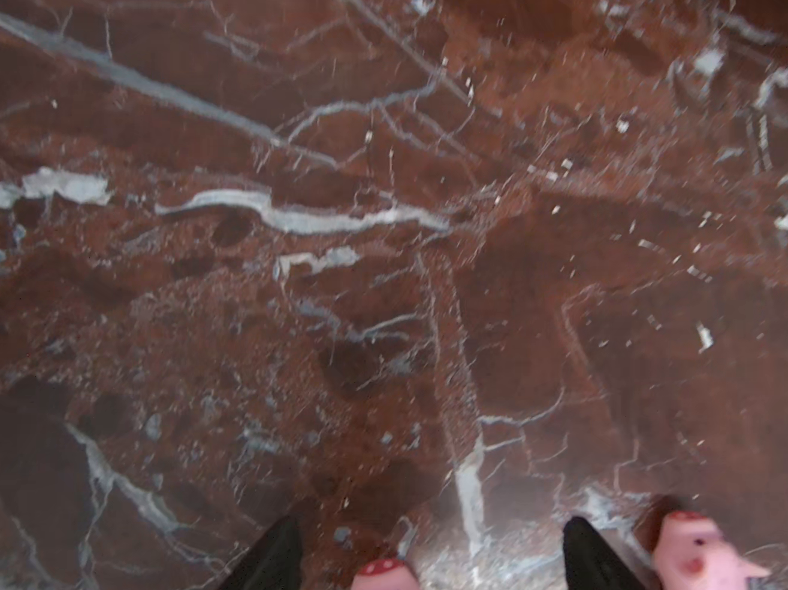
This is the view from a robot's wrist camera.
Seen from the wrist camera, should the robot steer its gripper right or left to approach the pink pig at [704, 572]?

right

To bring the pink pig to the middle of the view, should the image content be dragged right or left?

left

